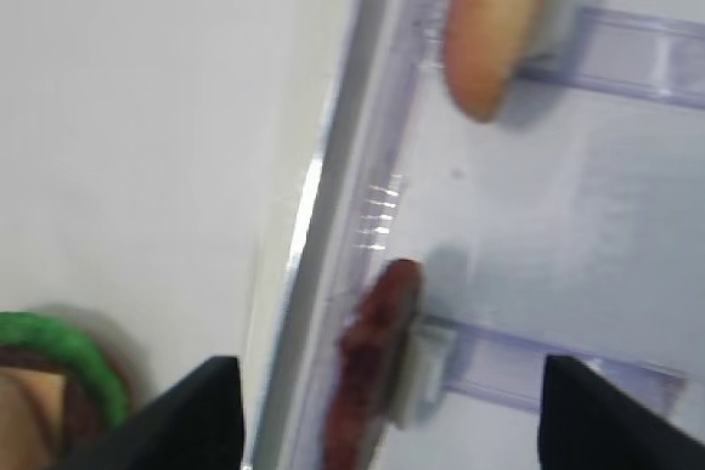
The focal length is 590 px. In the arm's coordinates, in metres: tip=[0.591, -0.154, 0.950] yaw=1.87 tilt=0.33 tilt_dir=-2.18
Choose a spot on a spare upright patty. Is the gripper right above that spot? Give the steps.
Spare upright patty: pixel (371, 378)
Going straight down, the gripper lands at: (459, 286)
Error right in the picture ≈ -0.021 m
Error up in the picture ≈ -0.020 m
Picture right, in the arm's axes = (cos(yaw), sin(yaw)) = (cos(1.87), sin(1.87)) = (-0.295, 0.956)
Picture up, in the arm's axes = (-sin(yaw), cos(yaw)) = (-0.956, -0.295)
Move = error right · picture right + error up · picture up = -0.021 · (-0.295, 0.956) + (-0.020) · (-0.956, -0.295) = (0.025, -0.014) m
Target = tip + move = (0.591, -0.154) + (0.025, -0.014) = (0.616, -0.168) m
Length of the move = √(0.025² + (-0.014)²) = 0.029 m
Lined up (within 0.02 m)? 0.029 ≥ 0.02, so no
